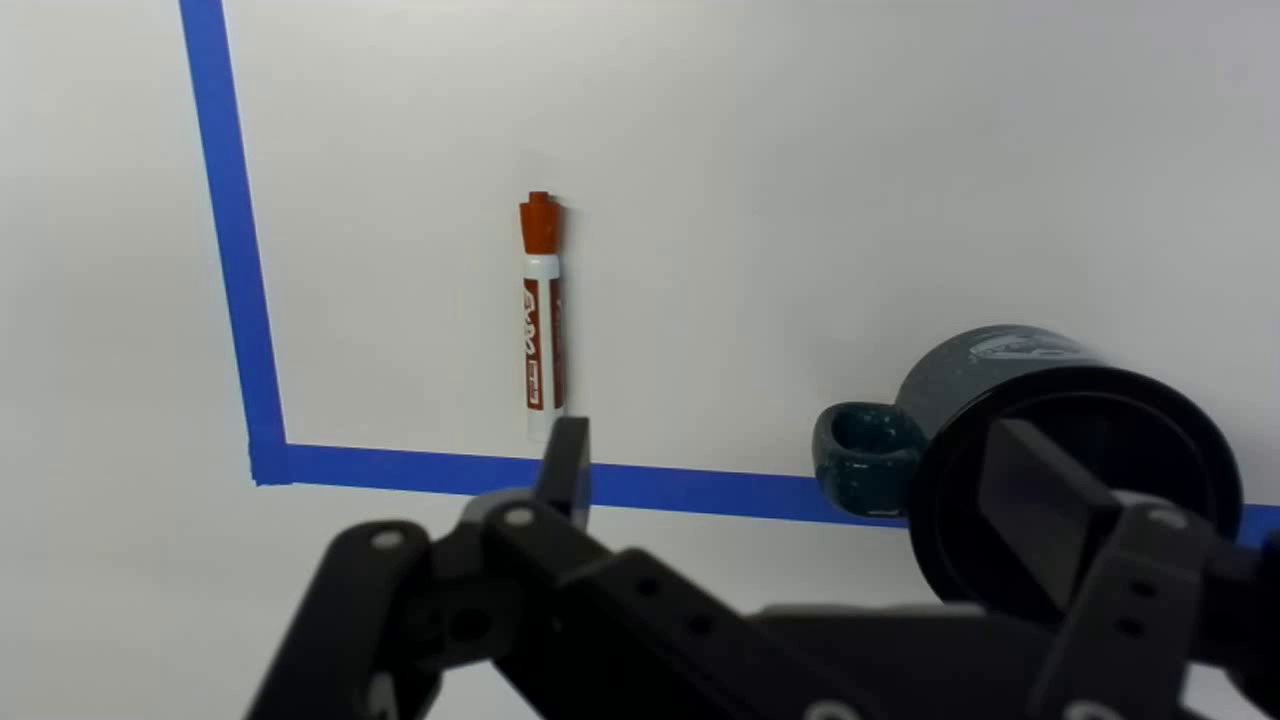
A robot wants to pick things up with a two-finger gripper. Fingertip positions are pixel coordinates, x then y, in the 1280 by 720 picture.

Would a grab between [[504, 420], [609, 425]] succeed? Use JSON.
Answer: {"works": false, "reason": "slips"}

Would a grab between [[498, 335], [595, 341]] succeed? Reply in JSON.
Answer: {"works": true}

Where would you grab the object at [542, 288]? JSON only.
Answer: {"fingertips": [[509, 312], [582, 318]]}

